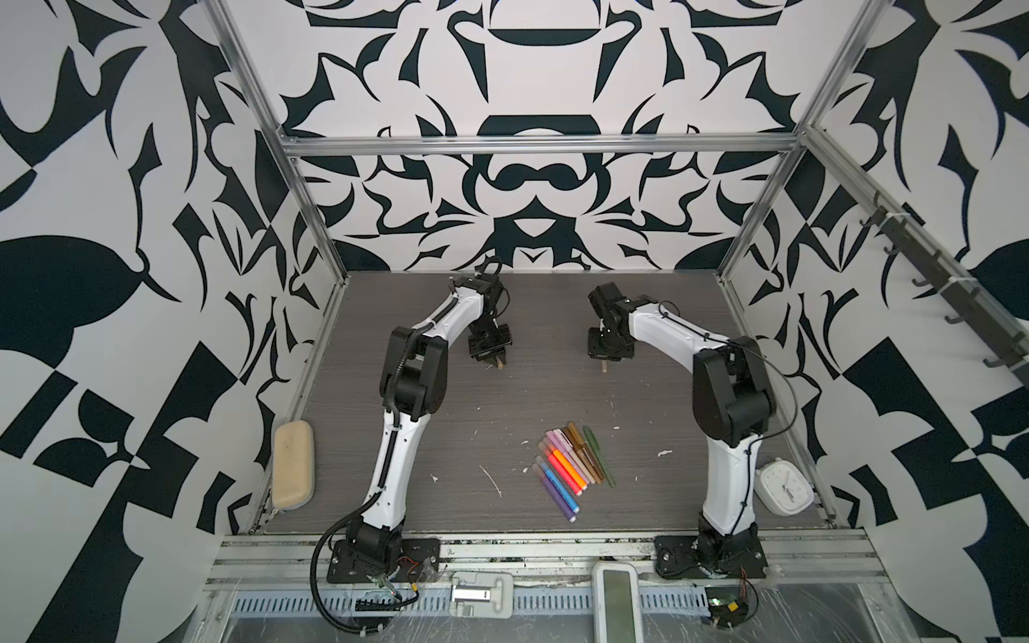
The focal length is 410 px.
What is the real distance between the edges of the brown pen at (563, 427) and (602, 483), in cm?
13.8
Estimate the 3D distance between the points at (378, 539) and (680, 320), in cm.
59.8
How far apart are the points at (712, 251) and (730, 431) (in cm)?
81.6
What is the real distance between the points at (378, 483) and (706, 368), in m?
0.521
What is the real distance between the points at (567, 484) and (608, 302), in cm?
38.2
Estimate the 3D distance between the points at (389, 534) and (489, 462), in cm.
26.9
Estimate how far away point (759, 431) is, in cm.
57.7
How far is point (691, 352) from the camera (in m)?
0.599
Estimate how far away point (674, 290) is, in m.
1.246
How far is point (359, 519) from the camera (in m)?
0.654
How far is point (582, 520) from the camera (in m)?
0.799
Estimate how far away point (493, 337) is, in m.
0.953
